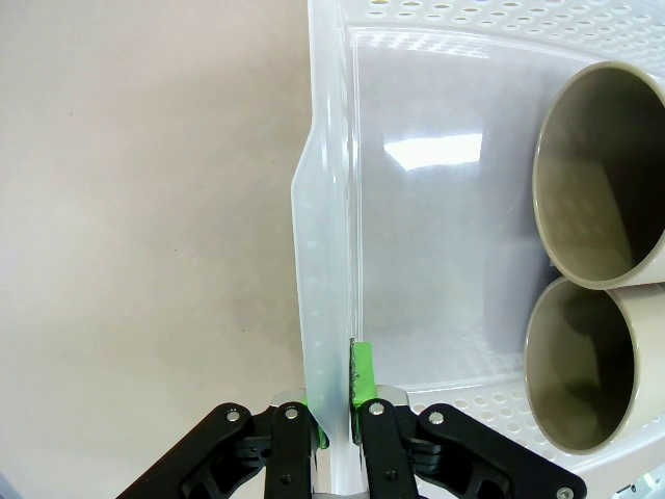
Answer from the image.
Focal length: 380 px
| distance from camera to the spot at pixel (266, 79) | 144 millimetres |
| viewer distance to the spot at pixel (182, 312) | 180 millimetres |
| camera range to the spot at pixel (629, 226) | 154 millimetres |
| estimated 3D distance, the spot at pixel (487, 276) to the spot at pixel (139, 140) | 175 millimetres |
| direct distance the spot at pixel (315, 361)–the spot at pixel (361, 131) | 94 millimetres |
| less depth (the spot at pixel (315, 361) vs the spot at pixel (139, 140)) | the spot at pixel (315, 361) |
| distant one of the spot at pixel (487, 276), the spot at pixel (361, 131) | the spot at pixel (487, 276) |
